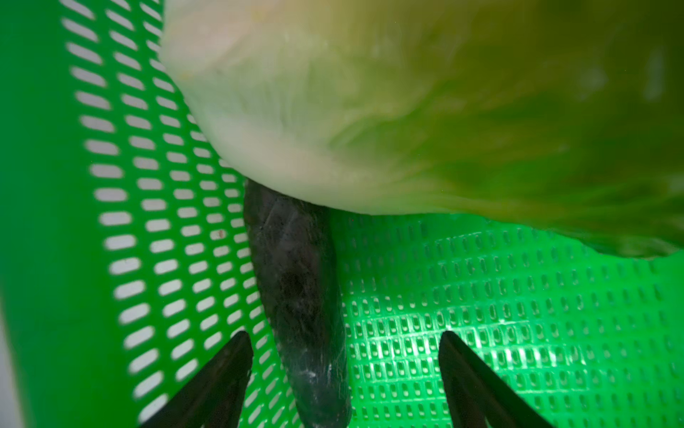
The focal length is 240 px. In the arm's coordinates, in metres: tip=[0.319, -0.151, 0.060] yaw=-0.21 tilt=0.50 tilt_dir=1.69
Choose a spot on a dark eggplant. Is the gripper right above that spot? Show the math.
Dark eggplant: pixel (299, 289)
Going straight down, the gripper lands at: (355, 303)
Gap right in the image ~ -0.022 m
Gap up in the image ~ 0.017 m
Image right, in the arm's axes = (cos(yaw), sin(yaw)) = (cos(-0.21), sin(-0.21)) = (0.978, -0.208)
Image up, in the arm's axes = (-sin(yaw), cos(yaw)) = (0.208, 0.978)
Move = gap right * image right + gap up * image up = -0.022 * (0.978, -0.208) + 0.017 * (0.208, 0.978) = (-0.018, 0.021) m
Goal = tip + move = (0.319, -0.151) + (-0.018, 0.021) = (0.301, -0.130) m
Length of the move = sqrt((-0.018)**2 + 0.021**2) = 0.028 m
Lined up (within 0.02 m)? 0.028 >= 0.02, so no
